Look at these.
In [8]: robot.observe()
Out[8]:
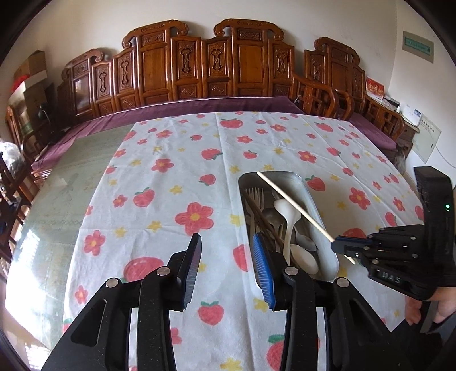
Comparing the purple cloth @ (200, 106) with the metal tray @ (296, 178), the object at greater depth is the purple cloth.
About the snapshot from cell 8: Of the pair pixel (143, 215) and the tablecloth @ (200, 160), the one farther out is the tablecloth @ (200, 160).
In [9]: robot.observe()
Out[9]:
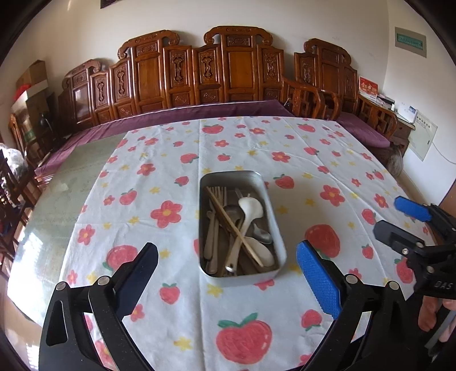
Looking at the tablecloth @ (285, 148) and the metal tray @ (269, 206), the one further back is the tablecloth.
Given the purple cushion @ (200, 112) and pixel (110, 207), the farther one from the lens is the purple cushion @ (200, 112).
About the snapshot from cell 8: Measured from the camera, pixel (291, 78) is 107.0 cm away.
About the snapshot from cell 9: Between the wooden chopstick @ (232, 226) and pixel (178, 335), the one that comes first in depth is pixel (178, 335).
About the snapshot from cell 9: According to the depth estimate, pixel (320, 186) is 39.9 cm from the camera.
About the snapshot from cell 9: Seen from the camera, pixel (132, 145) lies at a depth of 56.5 cm.
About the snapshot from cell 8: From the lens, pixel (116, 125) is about 87.4 cm away.
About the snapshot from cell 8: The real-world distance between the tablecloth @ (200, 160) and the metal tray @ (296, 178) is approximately 23.6 cm.
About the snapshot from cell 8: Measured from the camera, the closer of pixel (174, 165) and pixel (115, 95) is pixel (174, 165).
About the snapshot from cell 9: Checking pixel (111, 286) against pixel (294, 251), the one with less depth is pixel (111, 286).
